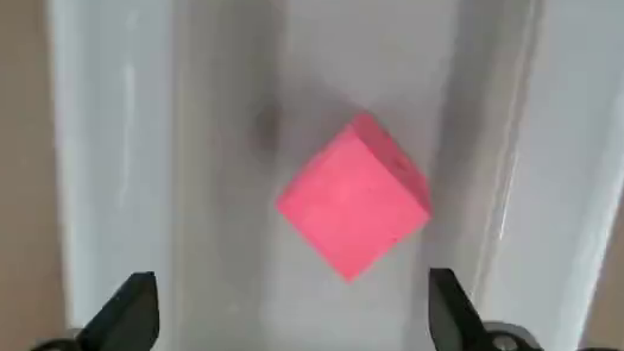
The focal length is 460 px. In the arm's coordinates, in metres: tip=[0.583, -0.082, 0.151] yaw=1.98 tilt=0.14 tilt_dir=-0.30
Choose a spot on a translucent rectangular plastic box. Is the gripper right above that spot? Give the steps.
Translucent rectangular plastic box: at (224, 32)
Where the gripper would land: (319, 189)
Offset right in the image ≈ -0.065 m
Offset up in the image ≈ 0.073 m
Image right, in the arm's axes = (cos(yaw), sin(yaw)) = (cos(1.98), sin(1.98)) = (-0.398, 0.917)
Image up, in the arm's axes = (-sin(yaw), cos(yaw)) = (-0.917, -0.398)
Move = offset right * image right + offset up * image up = -0.065 * (-0.398, 0.917) + 0.073 * (-0.917, -0.398) = (-0.041, -0.089) m
Goal = tip + move = (0.583, -0.082) + (-0.041, -0.089) = (0.542, -0.171) m
Distance to move = sqrt((-0.041)^2 + (-0.089)^2) = 0.098 m
Lined up (within 0.02 m)? 0.098 >= 0.02, so no
